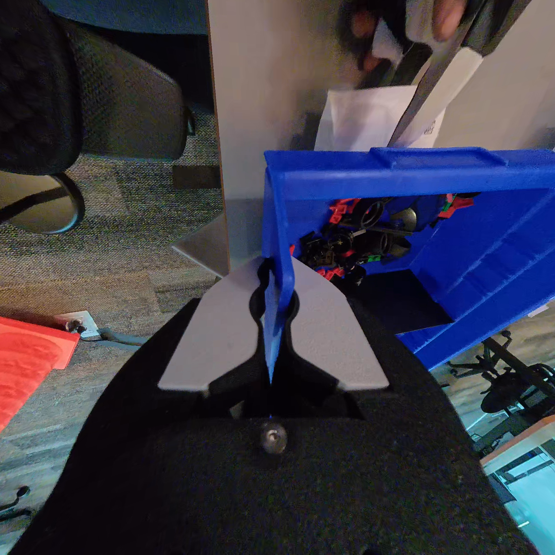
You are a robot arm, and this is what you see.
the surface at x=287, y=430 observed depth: 2 inches.
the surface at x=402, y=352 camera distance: 3 inches.
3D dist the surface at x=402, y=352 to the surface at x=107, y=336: 54 inches.
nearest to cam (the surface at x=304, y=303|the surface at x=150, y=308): The surface at x=304, y=303.
